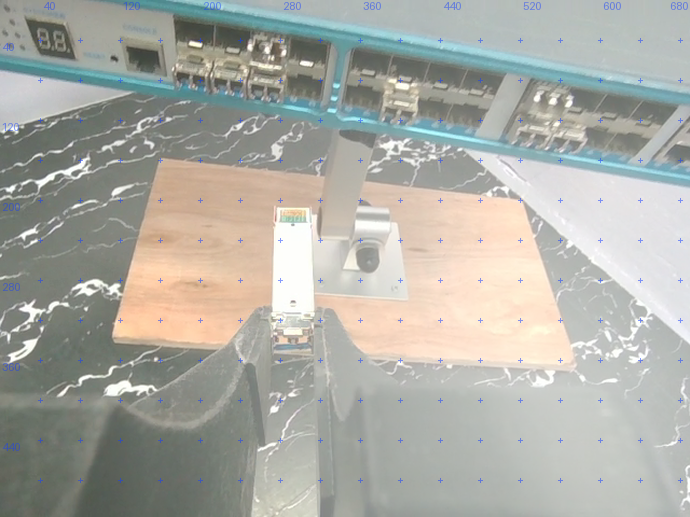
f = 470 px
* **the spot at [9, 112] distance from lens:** 518 mm
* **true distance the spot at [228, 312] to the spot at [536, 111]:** 318 mm
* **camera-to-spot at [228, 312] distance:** 421 mm
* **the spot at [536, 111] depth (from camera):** 179 mm
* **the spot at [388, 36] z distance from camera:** 165 mm
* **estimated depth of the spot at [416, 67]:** 177 mm
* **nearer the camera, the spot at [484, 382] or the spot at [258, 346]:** the spot at [258, 346]
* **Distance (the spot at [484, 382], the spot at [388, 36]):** 366 mm
